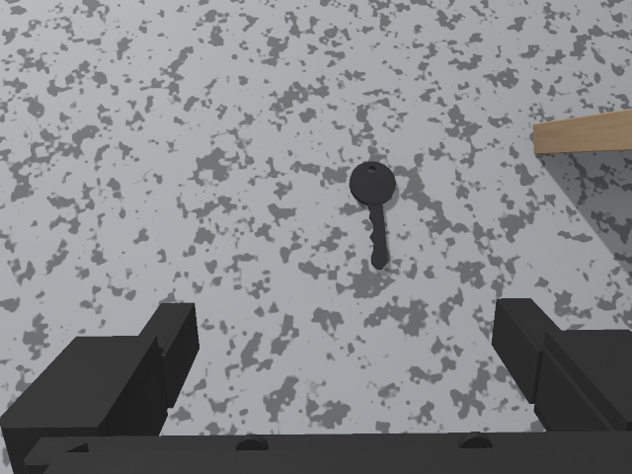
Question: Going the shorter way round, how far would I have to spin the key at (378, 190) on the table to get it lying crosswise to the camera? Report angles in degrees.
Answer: 83

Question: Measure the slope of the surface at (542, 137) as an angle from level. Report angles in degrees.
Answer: 90

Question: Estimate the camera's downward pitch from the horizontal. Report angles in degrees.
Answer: 71

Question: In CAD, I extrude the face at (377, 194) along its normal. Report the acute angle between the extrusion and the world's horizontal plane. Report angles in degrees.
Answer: 90

